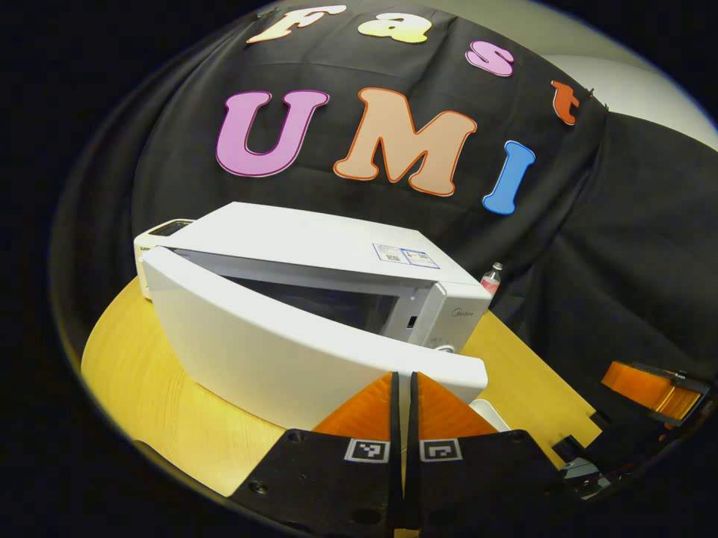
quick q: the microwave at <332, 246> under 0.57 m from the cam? Yes.
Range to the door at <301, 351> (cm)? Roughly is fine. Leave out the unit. 14
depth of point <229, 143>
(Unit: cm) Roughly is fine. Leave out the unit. 52
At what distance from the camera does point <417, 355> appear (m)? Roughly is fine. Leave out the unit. 0.14
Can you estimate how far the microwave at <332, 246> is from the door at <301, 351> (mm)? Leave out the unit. 176
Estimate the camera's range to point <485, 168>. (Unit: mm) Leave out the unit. 595
